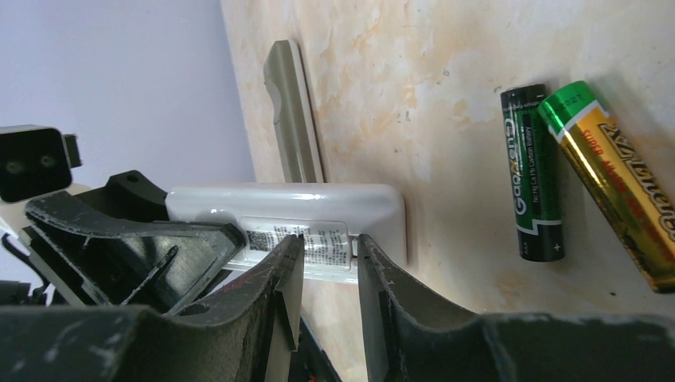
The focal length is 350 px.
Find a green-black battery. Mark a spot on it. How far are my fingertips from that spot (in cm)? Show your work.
Where the fingertips would meet: pixel (328, 240), depth ≈ 14.9 cm
Green-black battery: pixel (530, 142), depth ≈ 8.0 cm
Forward = object depth - fingertip depth = 8.0 - 14.9 = -6.9 cm
Right of the fingertips ≈ 4.9 cm
Down from the fingertips ≈ -3.2 cm
Distance = √(forward² + right² + down²) = √((-6.9)² + 4.9² + (-3.2)²) = 9.0 cm
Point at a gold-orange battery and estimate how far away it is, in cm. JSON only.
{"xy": [606, 159], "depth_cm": 6.5}
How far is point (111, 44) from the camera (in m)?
0.581
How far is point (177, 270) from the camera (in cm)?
18.1
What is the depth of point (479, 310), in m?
0.122
